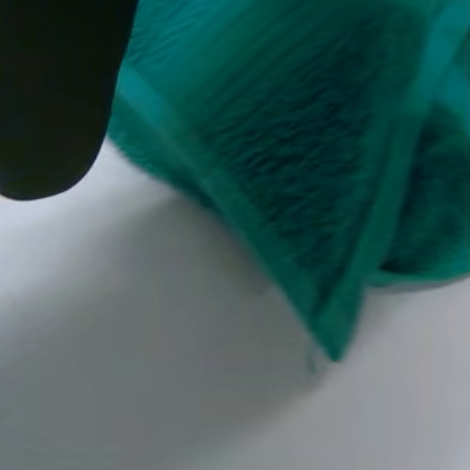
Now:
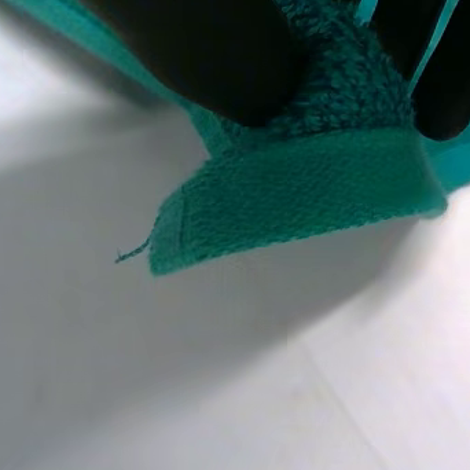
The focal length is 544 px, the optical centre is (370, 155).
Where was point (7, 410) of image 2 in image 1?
[387, 307]
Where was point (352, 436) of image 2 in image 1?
out of view
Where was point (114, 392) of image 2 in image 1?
[430, 302]
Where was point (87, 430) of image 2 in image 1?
[423, 321]
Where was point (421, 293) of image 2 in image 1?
out of view
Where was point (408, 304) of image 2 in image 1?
out of view
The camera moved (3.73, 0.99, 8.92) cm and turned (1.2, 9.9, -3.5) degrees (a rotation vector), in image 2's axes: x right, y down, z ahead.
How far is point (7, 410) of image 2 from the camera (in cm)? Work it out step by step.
In image 1: (387, 307)
Lens distortion: too large to triangulate
Depth ≈ 9.9 cm
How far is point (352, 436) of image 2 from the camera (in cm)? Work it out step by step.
In image 1: out of view, so can't triangulate
Depth ≈ 14.0 cm
